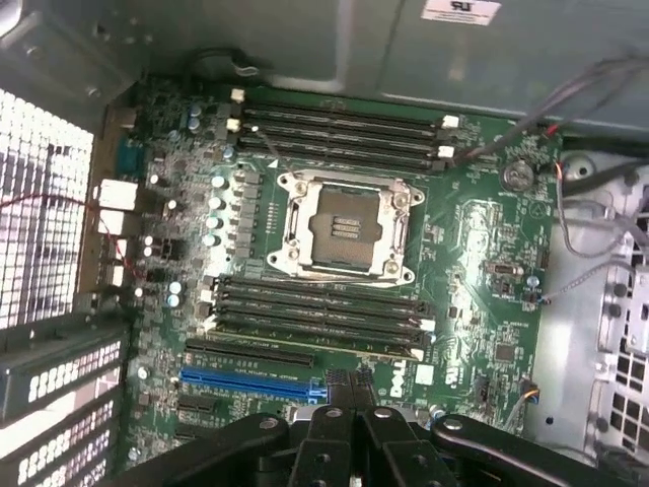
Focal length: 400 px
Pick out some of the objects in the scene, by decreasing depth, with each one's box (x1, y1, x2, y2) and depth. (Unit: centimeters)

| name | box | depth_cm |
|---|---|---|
| black cable | [563, 158, 649, 197] | 28.8 |
| black RAM slot | [243, 118, 438, 151] | 28.1 |
| black PCIe slot | [237, 136, 433, 171] | 28.0 |
| silver CPU socket | [268, 169, 425, 287] | 27.9 |
| black PCIe slot | [241, 127, 433, 160] | 27.8 |
| black PCIe slot | [174, 423, 218, 440] | 27.7 |
| black PCIe slot | [243, 101, 436, 136] | 27.7 |
| green motherboard | [118, 79, 561, 468] | 27.7 |
| black PCIe slot | [177, 394, 217, 413] | 27.5 |
| black PCIe slot | [216, 275, 434, 319] | 27.5 |
| black PCIe slot | [185, 338, 314, 368] | 27.3 |
| black PCIe slot | [217, 309, 428, 348] | 26.9 |
| blue PCIe slot | [179, 367, 327, 403] | 26.8 |
| black cable | [182, 48, 260, 91] | 25.8 |

